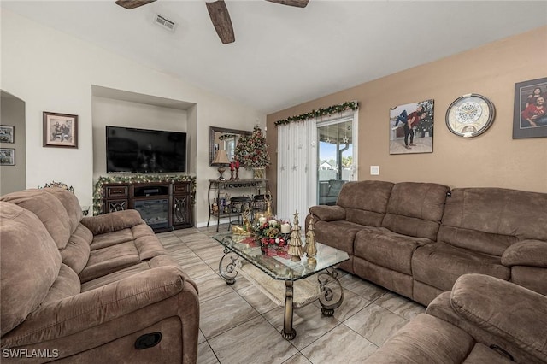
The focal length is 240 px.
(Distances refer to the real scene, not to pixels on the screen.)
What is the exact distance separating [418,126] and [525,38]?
116cm

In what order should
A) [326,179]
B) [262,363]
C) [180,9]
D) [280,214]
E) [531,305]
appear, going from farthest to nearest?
[280,214] > [326,179] > [180,9] > [262,363] > [531,305]

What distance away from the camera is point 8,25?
3.16 metres

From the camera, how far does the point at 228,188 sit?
5.27 m

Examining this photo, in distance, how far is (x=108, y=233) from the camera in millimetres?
2605

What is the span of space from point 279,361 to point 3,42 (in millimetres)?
4941

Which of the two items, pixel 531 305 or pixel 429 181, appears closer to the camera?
pixel 531 305

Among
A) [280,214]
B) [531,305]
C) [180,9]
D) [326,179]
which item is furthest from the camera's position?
[280,214]

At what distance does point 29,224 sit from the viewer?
1.22 meters

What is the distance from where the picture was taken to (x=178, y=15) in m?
2.93

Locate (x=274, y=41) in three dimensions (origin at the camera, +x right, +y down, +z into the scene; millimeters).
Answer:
(17, -1823, 3094)

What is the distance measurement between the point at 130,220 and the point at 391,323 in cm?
283

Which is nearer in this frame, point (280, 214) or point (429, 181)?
point (429, 181)

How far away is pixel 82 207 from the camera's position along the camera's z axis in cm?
376

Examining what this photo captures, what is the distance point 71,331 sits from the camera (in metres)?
0.99

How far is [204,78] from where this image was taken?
436 cm

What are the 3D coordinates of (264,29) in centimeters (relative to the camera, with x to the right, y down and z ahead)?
(-11, -186, 291)

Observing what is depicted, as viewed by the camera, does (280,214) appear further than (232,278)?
Yes

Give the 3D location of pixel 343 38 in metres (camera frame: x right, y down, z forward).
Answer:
(0.81, -1.68, 2.78)

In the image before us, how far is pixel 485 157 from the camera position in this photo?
2555 mm

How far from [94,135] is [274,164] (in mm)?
3516

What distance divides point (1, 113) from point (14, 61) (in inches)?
53.4

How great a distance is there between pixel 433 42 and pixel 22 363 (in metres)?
3.91
